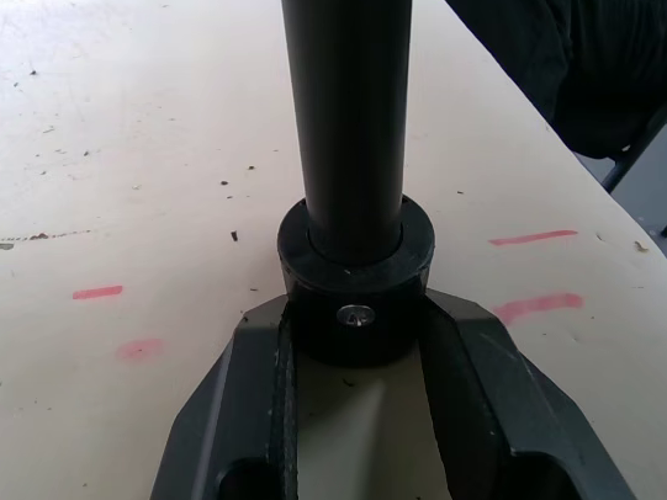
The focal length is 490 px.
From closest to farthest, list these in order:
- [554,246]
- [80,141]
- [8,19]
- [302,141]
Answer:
[302,141] → [554,246] → [80,141] → [8,19]

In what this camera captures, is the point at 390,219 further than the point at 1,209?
No

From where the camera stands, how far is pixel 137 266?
118 millimetres

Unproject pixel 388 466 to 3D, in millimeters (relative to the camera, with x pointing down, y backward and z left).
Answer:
(39, -86, -10)

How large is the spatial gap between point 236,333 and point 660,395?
84 millimetres

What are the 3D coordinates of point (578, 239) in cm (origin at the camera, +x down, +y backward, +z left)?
(-0.3, -12.6, -6.3)

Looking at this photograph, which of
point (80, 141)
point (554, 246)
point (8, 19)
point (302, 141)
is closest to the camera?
point (302, 141)

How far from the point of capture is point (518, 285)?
0.12m

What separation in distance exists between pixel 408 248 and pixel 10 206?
0.386 ft

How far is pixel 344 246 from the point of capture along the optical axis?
0.08 m

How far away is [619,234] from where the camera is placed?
0.416 feet

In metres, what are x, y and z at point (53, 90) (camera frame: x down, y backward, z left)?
(-0.060, -0.177, 0.106)

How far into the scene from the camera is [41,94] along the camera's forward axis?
6.93 inches

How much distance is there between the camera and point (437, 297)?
8.9cm

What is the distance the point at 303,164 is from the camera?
76 mm

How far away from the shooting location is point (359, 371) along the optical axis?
9.8cm

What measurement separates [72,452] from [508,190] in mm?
124

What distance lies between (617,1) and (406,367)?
0.64 m

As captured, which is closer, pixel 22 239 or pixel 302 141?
pixel 302 141

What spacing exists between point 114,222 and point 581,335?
118 millimetres

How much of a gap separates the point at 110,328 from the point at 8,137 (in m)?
0.10

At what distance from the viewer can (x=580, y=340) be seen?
0.11 metres
